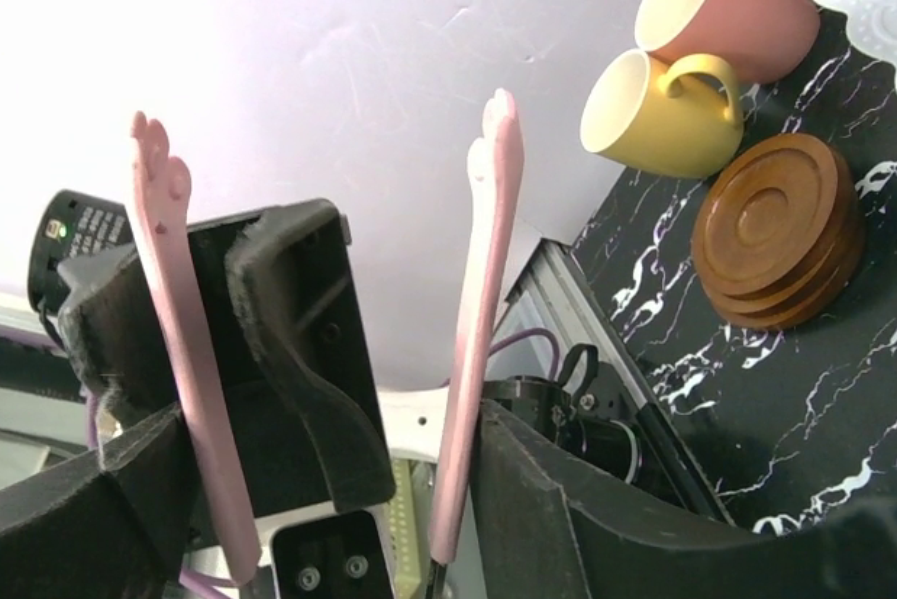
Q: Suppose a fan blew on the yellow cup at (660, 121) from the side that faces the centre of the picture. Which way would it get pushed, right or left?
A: right
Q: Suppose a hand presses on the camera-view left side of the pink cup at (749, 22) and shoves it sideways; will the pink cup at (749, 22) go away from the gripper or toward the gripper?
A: away from the gripper
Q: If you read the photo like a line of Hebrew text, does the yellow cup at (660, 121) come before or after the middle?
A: before
